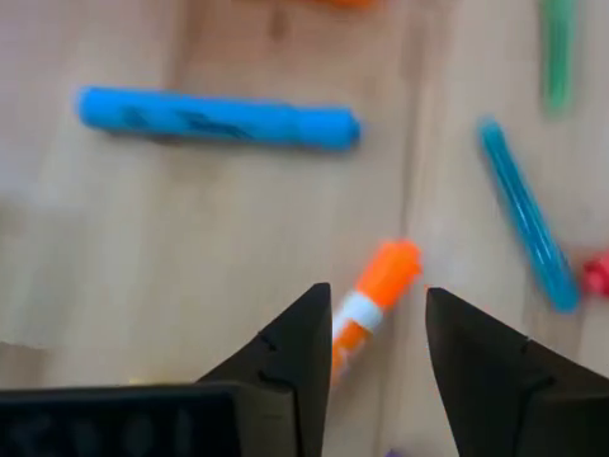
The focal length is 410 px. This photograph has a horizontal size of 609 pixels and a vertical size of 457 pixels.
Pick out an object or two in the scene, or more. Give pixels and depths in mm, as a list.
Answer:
- orange marker (368,305): 154 mm

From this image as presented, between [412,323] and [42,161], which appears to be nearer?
[412,323]

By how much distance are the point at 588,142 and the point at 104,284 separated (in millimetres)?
215

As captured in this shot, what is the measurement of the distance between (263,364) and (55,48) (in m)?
0.202

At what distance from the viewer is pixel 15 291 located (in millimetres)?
183

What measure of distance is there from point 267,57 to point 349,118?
0.174ft

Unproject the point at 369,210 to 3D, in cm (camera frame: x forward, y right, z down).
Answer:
(17.2, 2.8, -0.8)

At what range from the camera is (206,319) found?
173 mm

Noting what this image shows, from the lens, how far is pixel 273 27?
0.623ft

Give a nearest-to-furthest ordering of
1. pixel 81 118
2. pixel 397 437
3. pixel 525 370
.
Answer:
pixel 525 370 < pixel 397 437 < pixel 81 118

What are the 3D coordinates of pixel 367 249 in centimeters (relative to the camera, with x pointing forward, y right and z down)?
(17.0, 2.6, 0.9)

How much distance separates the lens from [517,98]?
0.564 feet

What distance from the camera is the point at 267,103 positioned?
0.553 feet

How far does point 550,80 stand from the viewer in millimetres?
171

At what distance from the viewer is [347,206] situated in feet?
0.568

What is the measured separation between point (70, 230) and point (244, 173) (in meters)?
0.078

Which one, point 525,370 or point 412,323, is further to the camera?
point 412,323

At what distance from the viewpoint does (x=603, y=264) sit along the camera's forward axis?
0.493 feet
